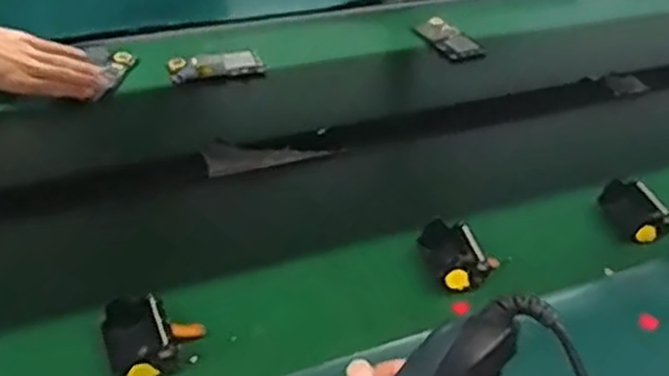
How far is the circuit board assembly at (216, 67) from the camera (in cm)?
104.9
